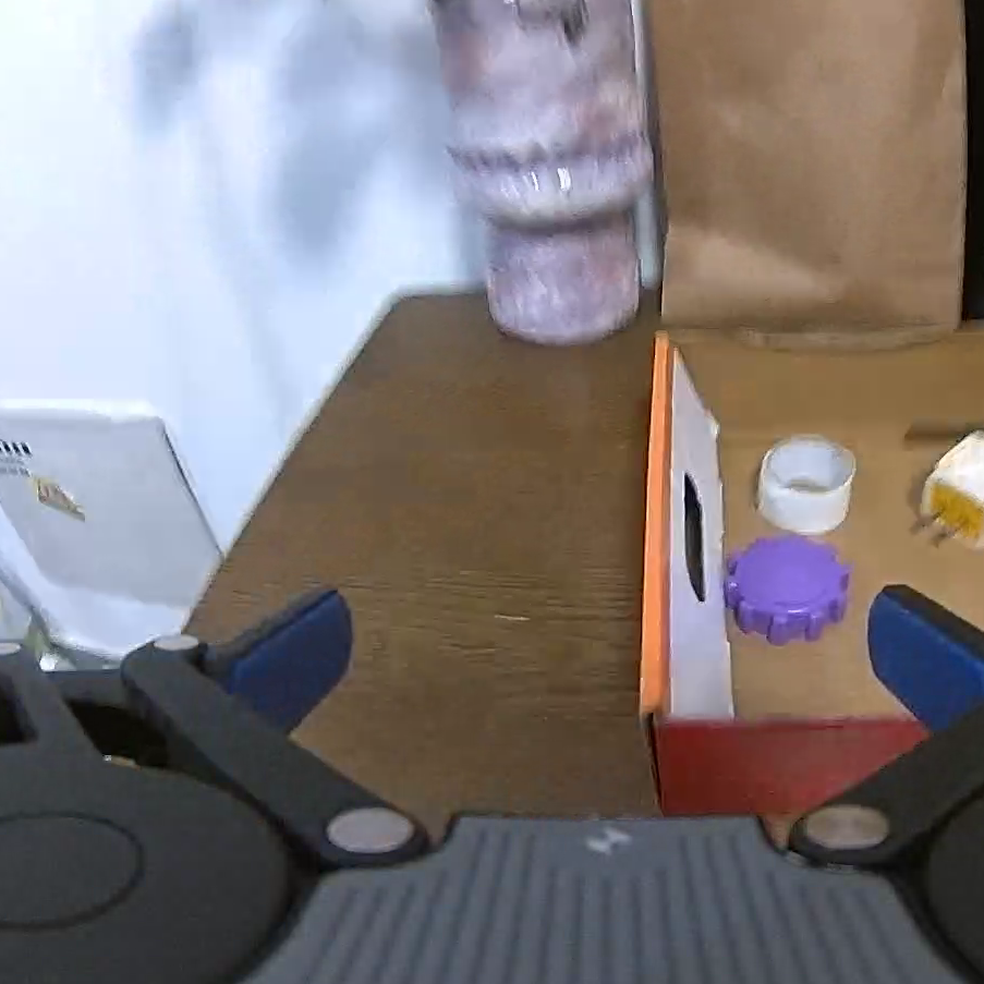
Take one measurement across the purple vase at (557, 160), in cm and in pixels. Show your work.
Physical span ≈ 12.2 cm
Endpoints: (456, 174), (649, 149)
Span in the image = √((649 − 456)² + (174 − 149)²) = 195 px
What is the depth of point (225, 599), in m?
0.366
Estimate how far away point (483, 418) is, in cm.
48.4
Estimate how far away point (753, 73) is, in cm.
48.4
